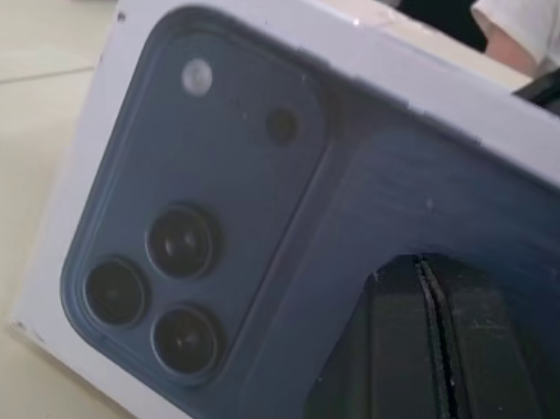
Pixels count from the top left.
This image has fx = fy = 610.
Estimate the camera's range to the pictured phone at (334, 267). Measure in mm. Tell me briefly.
Estimated at 111 mm.
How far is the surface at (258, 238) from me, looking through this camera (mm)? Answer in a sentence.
That's 117 mm.
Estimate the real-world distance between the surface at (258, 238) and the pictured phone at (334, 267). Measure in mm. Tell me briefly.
Just about 16 mm.
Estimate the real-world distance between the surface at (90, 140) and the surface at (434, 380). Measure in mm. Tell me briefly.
Close to 93 mm.
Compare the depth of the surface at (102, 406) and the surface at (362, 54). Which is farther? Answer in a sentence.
The surface at (102, 406) is farther.
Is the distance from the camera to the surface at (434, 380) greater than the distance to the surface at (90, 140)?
No.
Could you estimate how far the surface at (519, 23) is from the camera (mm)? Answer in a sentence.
I'd estimate 852 mm.
